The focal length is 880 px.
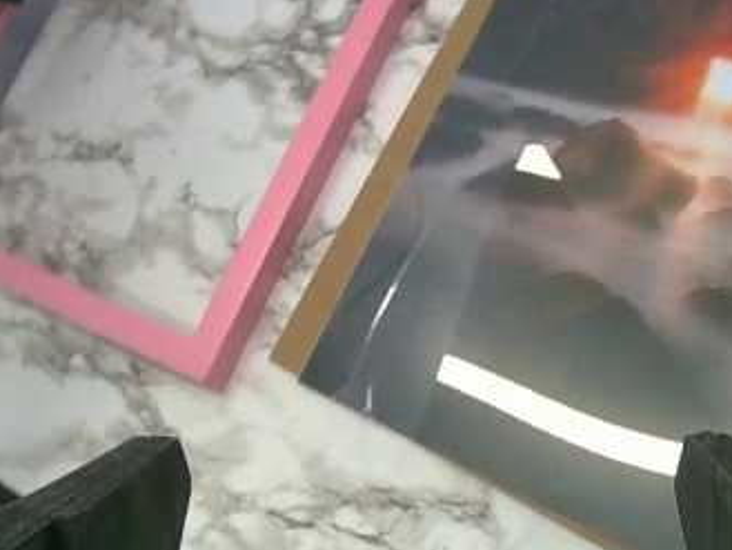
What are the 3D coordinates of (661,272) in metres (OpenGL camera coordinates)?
(0.134, 0.001, -0.386)

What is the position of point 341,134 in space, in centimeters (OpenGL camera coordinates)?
(-1.3, 8.0, -51.6)

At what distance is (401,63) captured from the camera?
52.4 cm

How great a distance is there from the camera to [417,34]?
0.527 m

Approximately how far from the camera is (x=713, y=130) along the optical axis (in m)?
0.398

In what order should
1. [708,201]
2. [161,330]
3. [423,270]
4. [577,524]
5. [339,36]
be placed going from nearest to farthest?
[577,524], [708,201], [423,270], [161,330], [339,36]

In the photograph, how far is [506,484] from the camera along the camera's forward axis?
387 mm

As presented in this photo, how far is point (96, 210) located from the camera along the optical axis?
625 millimetres

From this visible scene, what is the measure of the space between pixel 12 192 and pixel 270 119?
0.782ft

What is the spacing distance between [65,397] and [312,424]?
0.195 meters

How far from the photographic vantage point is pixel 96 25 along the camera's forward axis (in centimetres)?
71.2

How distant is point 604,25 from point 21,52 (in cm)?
53.6

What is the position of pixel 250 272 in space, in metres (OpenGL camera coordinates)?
(-0.063, 0.000, -0.496)

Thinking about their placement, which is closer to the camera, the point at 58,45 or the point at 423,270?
the point at 423,270

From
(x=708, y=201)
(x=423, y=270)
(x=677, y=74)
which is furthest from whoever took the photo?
(x=423, y=270)

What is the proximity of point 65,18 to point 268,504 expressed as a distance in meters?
0.467

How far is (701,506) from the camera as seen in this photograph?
132 millimetres

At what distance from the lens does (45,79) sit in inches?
28.39

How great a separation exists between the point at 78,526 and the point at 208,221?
461mm

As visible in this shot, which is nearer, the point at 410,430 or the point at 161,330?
the point at 410,430

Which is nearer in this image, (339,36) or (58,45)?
(339,36)

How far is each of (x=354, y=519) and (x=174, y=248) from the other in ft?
0.746

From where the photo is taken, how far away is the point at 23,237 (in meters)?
0.658
